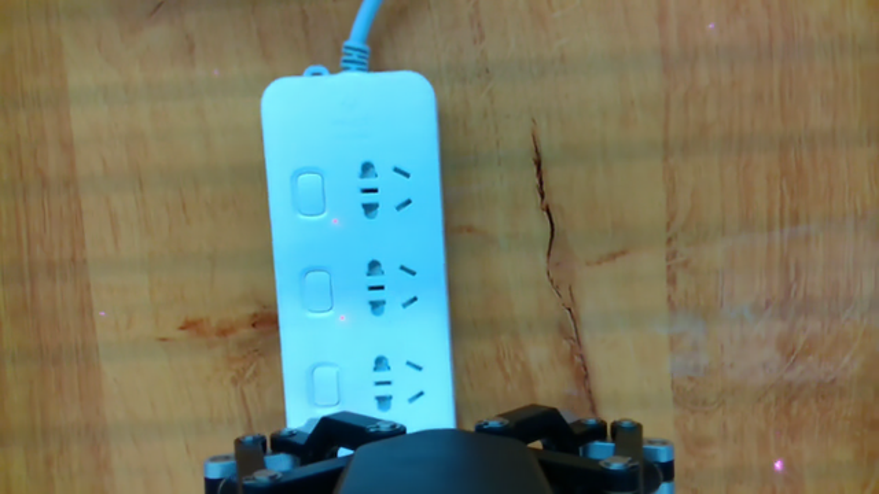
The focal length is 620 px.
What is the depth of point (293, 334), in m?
0.27
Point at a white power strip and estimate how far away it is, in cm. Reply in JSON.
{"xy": [349, 122], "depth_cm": 26.1}
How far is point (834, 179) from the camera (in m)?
0.29
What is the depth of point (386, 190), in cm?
26.4
